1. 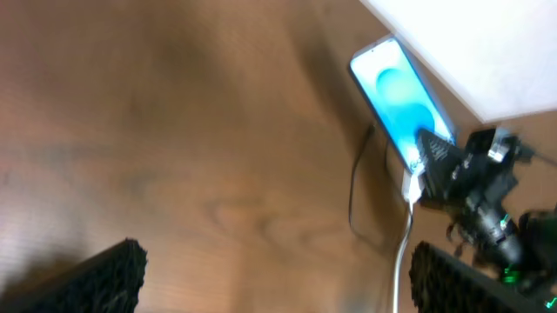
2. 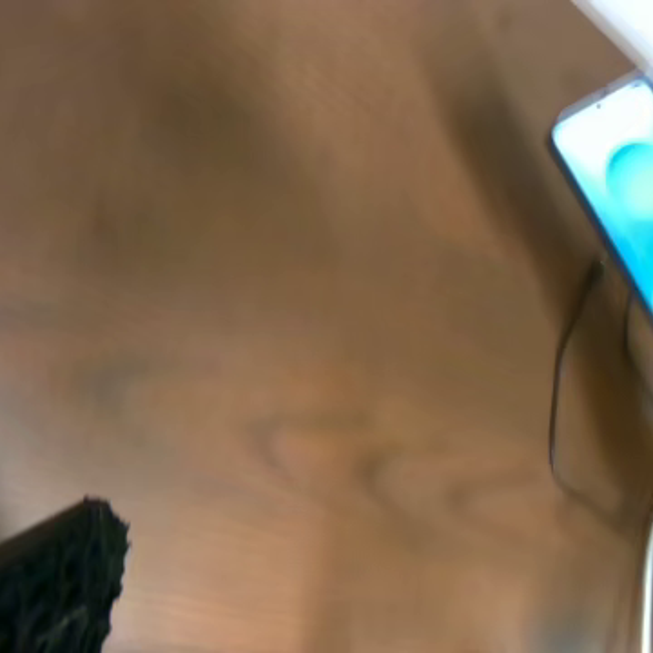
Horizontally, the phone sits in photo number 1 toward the right.
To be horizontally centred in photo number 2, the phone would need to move left.
